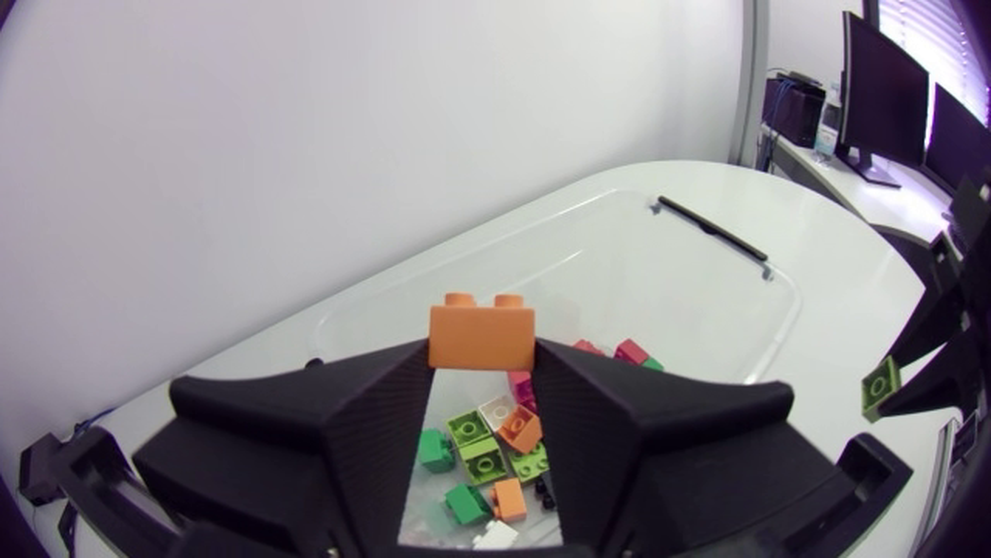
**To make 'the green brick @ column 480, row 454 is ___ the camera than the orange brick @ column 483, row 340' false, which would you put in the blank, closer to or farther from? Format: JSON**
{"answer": "closer to"}

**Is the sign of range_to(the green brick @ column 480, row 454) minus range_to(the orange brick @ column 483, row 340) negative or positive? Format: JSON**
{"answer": "positive"}

